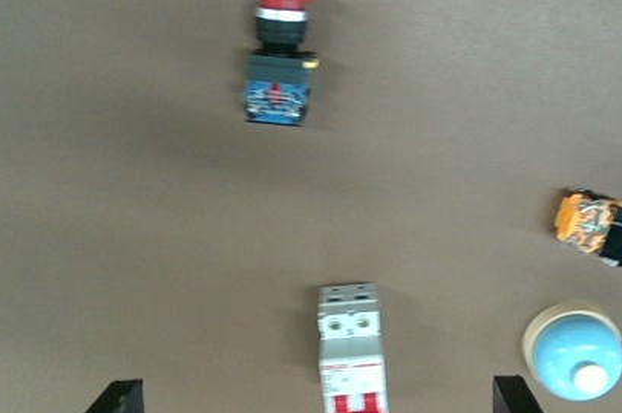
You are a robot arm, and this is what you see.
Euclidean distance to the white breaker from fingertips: 20.0 centimetres
